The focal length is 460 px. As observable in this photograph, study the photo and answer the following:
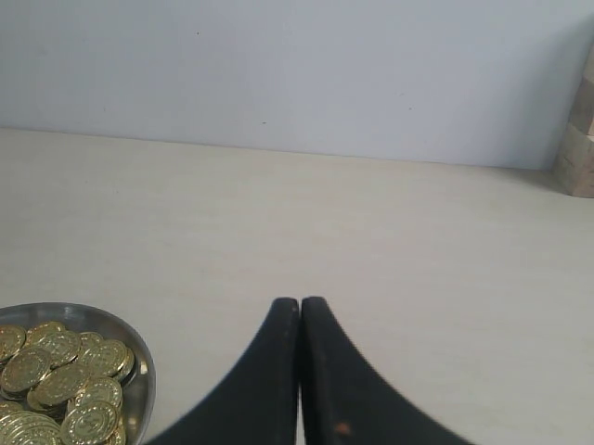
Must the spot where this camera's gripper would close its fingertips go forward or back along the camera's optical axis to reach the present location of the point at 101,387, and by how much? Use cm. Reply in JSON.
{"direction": "forward", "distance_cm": 20.2}

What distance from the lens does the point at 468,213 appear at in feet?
1.979

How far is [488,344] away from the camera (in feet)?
1.315

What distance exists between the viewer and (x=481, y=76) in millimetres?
652

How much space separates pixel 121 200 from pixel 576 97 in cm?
64.2

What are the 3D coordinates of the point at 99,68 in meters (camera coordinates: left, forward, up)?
(0.296, 0.698, 0.206)

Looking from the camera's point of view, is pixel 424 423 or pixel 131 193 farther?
pixel 131 193

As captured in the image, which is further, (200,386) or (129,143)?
(129,143)

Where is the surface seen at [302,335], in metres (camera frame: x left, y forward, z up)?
(-0.001, 0.098, -0.028)

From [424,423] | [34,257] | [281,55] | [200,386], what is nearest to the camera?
[424,423]

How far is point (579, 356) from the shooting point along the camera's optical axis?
1.297 ft

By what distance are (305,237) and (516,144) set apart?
392 mm

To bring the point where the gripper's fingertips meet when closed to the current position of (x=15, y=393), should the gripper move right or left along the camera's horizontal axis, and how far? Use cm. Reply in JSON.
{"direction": "left", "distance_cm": 19.8}

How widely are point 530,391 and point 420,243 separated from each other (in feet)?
0.670

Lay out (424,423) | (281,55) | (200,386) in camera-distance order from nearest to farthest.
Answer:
(424,423) → (200,386) → (281,55)

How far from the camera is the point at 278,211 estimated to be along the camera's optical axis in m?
0.579

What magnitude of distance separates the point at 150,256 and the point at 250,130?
31.1 cm

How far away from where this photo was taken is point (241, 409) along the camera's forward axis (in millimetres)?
70

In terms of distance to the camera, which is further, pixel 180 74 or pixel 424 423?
pixel 180 74

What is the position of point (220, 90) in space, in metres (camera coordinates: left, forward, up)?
(0.114, 0.698, 0.174)

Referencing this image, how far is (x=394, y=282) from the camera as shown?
46.8 centimetres

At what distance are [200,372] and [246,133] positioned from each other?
1.474 ft

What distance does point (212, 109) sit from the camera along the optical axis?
717 mm

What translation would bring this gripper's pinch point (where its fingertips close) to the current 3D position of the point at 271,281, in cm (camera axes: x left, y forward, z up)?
(2.6, 33.8, -4.4)

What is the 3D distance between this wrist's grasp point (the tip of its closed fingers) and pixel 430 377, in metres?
0.287

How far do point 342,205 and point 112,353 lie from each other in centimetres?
34.4

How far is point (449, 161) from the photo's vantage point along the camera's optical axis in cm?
73.0
